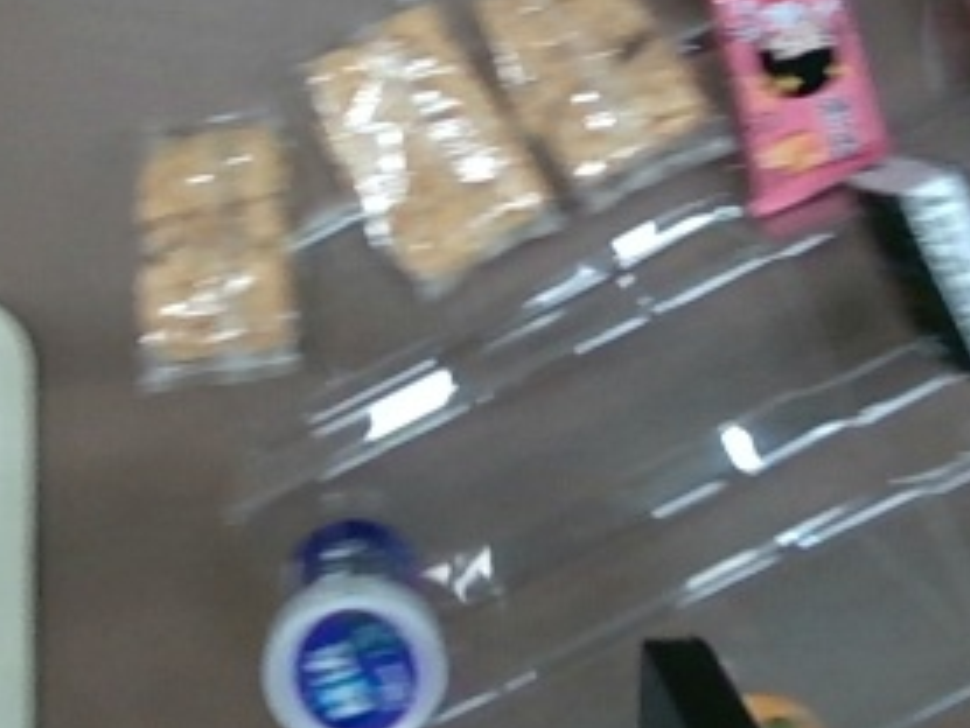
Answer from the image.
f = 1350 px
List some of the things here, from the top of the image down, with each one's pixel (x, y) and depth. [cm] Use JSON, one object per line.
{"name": "packaged sandwich", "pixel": [442, 183], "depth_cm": 55.8}
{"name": "packaged sandwich", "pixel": [215, 299], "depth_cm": 55.0}

